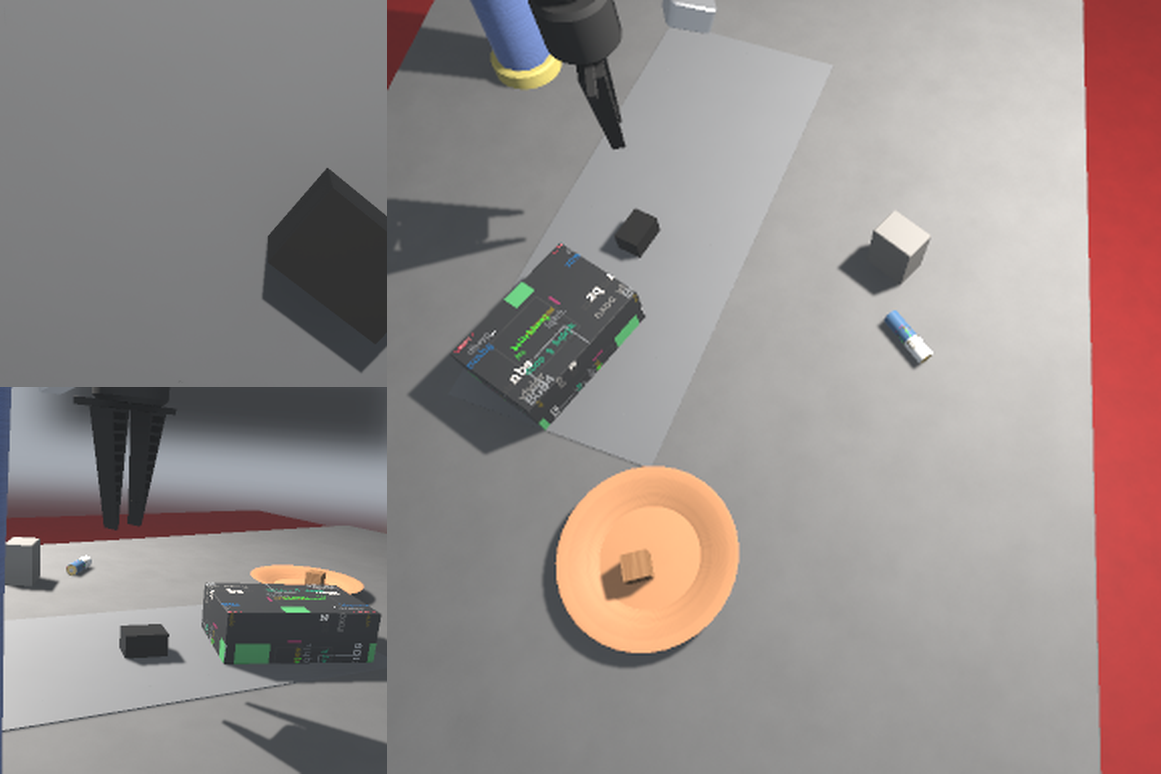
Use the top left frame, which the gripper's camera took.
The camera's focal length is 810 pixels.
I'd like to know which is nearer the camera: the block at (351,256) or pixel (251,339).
The block at (351,256) is closest.
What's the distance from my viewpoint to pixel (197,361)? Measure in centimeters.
I'd say 28.4 centimeters.
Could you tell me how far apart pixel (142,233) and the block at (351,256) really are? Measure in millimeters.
Just about 72 millimeters.
